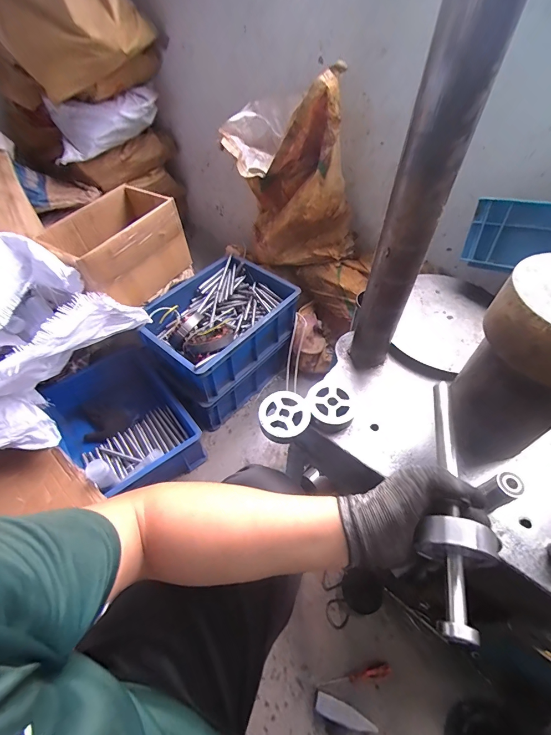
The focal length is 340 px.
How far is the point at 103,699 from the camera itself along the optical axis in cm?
25.6

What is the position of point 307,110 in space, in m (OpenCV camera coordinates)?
(0.082, -0.654, 0.872)

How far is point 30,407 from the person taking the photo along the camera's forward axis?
0.770 meters

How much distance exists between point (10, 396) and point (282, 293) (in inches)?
29.32

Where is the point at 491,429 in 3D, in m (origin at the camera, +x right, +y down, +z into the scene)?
(0.299, 0.086, 0.475)

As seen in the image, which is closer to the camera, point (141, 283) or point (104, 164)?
point (141, 283)

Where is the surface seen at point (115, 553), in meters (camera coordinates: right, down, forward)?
(-0.149, 0.172, 0.318)

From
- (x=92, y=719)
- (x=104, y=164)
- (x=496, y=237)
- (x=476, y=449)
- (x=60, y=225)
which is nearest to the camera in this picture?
(x=92, y=719)

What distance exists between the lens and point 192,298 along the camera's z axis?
1070 mm

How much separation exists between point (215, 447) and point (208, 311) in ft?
1.342

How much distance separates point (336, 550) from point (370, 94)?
1.078 m

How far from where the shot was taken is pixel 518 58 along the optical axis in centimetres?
70.0

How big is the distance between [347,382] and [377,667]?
0.591 m

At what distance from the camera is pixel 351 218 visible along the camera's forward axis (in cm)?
109.7

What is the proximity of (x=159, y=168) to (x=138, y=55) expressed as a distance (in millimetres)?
347

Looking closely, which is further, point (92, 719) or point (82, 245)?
point (82, 245)

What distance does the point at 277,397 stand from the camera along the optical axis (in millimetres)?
548

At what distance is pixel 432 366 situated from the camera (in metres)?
0.601

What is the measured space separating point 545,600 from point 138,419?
958 mm

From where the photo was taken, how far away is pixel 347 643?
72.8 cm

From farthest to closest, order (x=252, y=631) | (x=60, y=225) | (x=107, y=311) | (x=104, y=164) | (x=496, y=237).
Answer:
(x=104, y=164)
(x=60, y=225)
(x=107, y=311)
(x=496, y=237)
(x=252, y=631)

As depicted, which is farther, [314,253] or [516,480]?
[314,253]

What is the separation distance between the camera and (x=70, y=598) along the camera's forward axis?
0.850 ft
